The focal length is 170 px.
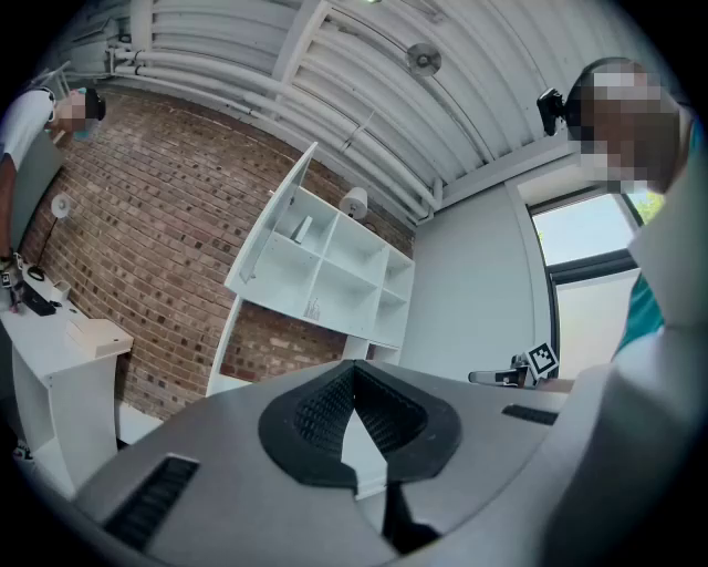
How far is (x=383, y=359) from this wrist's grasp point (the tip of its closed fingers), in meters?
1.128

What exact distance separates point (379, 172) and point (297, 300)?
1200mm

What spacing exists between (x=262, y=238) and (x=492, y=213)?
5.603ft

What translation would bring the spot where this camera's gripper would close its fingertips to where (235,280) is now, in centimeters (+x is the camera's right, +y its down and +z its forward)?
(-33.0, -5.7, 29.5)

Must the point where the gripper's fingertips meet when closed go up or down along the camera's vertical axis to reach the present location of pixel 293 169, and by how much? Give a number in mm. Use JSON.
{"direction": "up", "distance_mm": 447}

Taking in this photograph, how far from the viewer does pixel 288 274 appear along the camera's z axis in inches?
37.99

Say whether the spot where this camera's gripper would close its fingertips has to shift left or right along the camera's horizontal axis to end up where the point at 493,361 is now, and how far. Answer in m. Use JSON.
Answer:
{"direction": "right", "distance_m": 0.880}

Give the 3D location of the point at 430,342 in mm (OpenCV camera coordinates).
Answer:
(629, 488, 1229)

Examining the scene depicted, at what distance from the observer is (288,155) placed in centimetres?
114.6

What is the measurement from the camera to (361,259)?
50.58 inches

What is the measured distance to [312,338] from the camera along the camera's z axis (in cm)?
105.9

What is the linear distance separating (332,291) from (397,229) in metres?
1.083

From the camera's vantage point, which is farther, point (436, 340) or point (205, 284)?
point (436, 340)

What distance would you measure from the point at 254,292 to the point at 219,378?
50.3cm

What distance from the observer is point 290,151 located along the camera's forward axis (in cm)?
116.3

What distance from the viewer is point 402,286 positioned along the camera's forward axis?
4.155ft

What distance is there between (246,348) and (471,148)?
2363mm

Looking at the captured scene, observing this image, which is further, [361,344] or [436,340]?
[436,340]

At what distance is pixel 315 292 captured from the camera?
1.043 meters

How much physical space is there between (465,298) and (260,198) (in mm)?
1652

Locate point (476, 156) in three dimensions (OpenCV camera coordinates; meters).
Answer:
(1.169, -1.187, 1.142)

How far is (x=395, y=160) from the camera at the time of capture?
3.666 ft

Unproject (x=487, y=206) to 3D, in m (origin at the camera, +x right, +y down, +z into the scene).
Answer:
(1.221, -0.685, 1.198)

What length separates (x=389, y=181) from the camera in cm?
129.2

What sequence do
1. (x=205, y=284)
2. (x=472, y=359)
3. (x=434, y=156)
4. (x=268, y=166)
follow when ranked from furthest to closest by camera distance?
(x=434, y=156) → (x=268, y=166) → (x=472, y=359) → (x=205, y=284)

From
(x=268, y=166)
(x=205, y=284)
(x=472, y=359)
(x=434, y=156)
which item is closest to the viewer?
(x=205, y=284)

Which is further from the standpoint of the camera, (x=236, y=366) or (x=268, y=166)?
(x=268, y=166)
